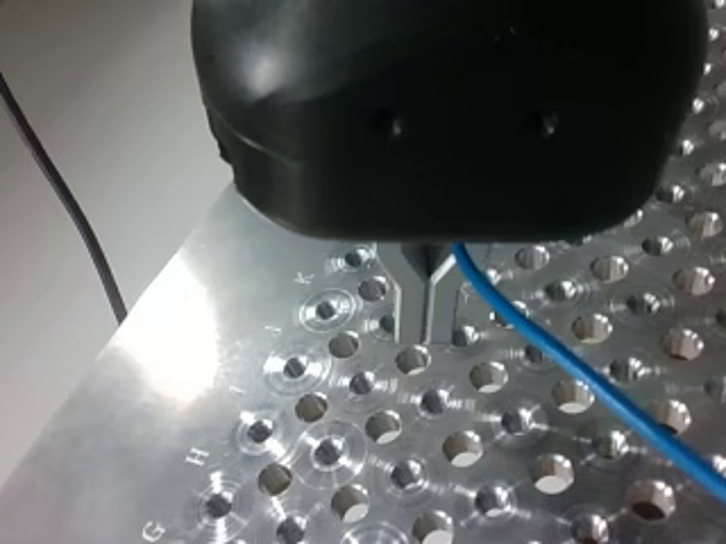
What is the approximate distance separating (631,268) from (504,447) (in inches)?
2.37

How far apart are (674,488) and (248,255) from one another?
137 millimetres

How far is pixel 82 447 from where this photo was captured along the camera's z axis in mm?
184

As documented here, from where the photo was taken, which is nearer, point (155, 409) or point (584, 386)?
point (584, 386)

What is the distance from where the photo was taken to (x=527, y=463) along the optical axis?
0.499 feet

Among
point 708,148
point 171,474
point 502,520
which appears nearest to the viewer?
point 502,520

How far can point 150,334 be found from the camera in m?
0.21

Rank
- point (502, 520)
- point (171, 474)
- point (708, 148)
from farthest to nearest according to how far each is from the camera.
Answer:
point (708, 148)
point (171, 474)
point (502, 520)

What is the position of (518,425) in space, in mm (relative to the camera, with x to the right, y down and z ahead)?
(36, 36, 159)

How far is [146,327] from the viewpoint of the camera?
8.20 inches

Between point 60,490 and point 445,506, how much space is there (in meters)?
0.10

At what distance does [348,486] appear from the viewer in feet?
0.52

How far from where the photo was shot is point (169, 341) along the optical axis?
0.663 feet

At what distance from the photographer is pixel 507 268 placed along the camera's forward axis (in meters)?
0.19

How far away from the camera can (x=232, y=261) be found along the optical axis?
0.717 feet

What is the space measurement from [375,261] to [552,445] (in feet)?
0.25

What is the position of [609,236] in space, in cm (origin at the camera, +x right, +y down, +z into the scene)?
(6.7, -1.0, 18.7)

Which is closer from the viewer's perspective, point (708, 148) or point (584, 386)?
point (584, 386)

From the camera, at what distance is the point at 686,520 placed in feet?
0.45

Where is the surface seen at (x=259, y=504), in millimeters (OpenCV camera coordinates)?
(-24, 54, 160)

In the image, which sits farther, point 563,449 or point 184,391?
point 184,391

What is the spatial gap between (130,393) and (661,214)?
6.08 inches

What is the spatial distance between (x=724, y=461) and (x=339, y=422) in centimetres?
8.6
